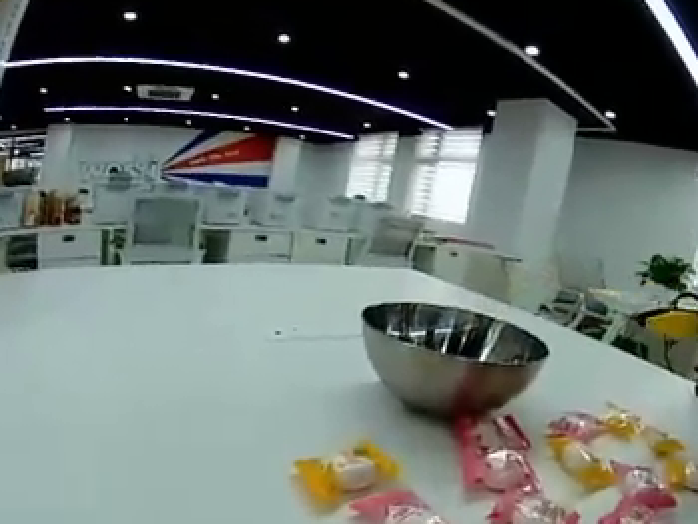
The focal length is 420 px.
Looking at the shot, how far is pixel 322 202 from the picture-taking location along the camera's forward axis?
2.781 metres

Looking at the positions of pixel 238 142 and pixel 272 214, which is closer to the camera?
pixel 272 214

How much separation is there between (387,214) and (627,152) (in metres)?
3.545

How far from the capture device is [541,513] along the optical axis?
0.737 ft

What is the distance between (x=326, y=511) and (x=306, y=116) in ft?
23.390

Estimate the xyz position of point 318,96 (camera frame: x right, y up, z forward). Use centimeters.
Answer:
(-55.9, 258.8, 620.9)

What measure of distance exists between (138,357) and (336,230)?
242.5 cm

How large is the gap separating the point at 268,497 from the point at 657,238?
5104mm

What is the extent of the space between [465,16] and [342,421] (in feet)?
11.278

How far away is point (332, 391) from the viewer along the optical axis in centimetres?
43.9

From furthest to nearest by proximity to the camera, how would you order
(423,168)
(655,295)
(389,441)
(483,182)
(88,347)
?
(423,168), (483,182), (655,295), (88,347), (389,441)

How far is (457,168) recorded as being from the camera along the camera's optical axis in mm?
5686

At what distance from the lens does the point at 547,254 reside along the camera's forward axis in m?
4.341

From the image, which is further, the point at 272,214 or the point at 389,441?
the point at 272,214

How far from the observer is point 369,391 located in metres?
0.449

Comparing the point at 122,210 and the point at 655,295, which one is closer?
the point at 122,210

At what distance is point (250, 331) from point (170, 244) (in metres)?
1.887

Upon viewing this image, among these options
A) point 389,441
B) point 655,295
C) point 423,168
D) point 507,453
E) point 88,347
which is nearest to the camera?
point 507,453

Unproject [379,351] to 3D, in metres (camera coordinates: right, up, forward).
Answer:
(0.028, -0.082, 0.379)

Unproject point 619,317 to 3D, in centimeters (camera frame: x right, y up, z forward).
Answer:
(152.3, -26.0, 202.2)

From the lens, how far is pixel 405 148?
642.4 centimetres

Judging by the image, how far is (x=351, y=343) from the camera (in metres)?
0.604

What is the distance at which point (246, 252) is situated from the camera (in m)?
2.506
